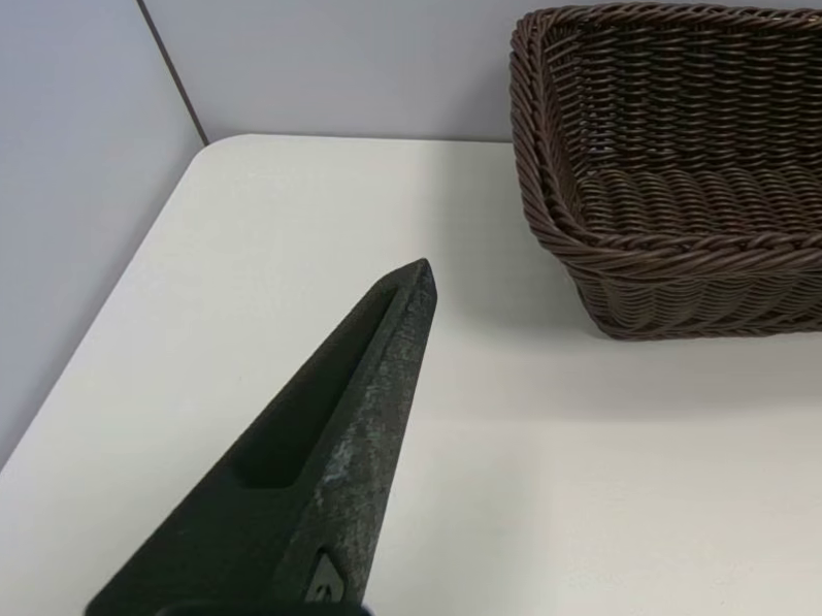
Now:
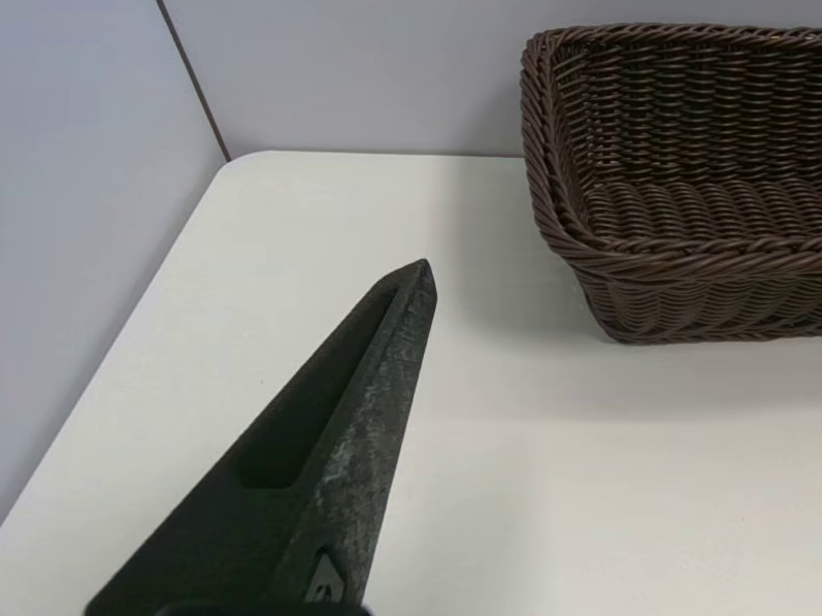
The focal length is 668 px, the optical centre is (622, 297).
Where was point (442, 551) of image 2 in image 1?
[428, 559]
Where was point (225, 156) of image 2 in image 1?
[202, 139]
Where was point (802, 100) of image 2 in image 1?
[804, 85]
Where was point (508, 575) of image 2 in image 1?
[497, 584]
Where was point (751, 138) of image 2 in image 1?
[750, 124]
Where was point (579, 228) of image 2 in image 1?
[570, 222]
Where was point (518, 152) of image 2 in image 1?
[508, 138]
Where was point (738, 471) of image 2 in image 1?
[736, 473]
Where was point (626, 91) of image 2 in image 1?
[621, 74]
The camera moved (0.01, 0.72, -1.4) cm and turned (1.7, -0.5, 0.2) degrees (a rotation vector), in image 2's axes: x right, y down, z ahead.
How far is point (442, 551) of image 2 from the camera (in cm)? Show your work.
In image 1: (428, 559)
Lens distortion: small
With the camera's turn undone = (428, 559) rotated by (-1.7, 0.5, -0.2) degrees = (433, 582)
Shift in y = 582 − 551 = 31 px
Pixels from centre = 582 − 297 = 285 px
Depth = (focal length × move down − pixels from centre × move ahead) ÷ shift = (668 × 0.72 − 285 × (-1.4)) ÷ 31 = (480.96 − (-399)) ÷ 31 = 879.96 ÷ 31 = 28.4 cm
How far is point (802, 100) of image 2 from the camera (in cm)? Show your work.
In image 1: (804, 85)
Lens distortion: small
With the camera's turn undone = (804, 85) rotated by (-1.7, 0.5, -0.2) degrees = (808, 106)
Shift in x = 808 − 802 = 6 px, too small to triangulate
Estimated depth ≈ 43.9 cm
